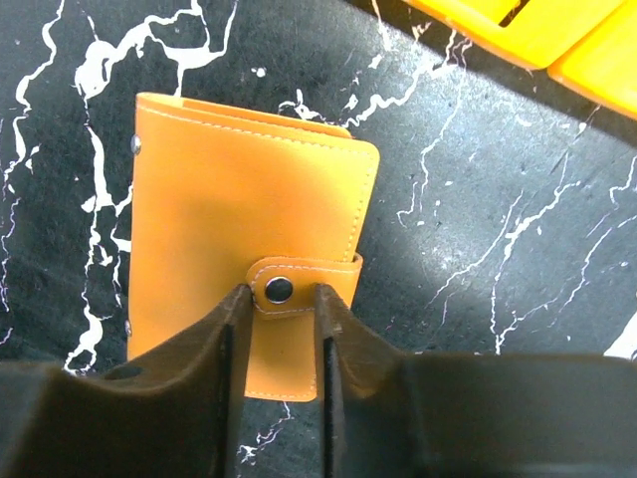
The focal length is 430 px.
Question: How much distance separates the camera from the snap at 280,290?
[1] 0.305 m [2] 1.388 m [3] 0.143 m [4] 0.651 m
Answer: 3

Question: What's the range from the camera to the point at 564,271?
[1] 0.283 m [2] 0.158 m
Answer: 2

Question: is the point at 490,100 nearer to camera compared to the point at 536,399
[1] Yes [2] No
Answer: 2

